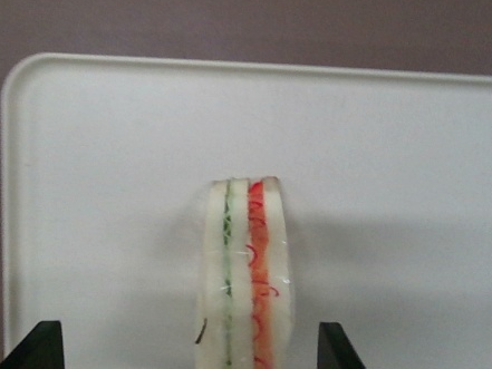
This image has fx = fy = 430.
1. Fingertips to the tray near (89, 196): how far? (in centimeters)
17.5
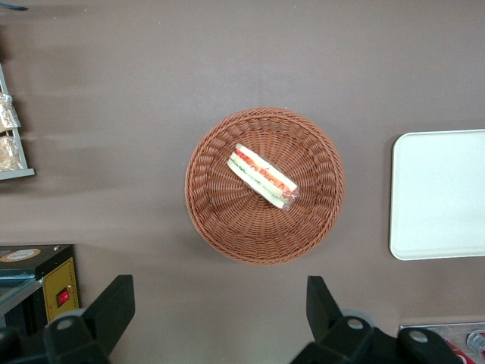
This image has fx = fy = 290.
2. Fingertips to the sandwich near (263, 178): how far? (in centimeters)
33.9
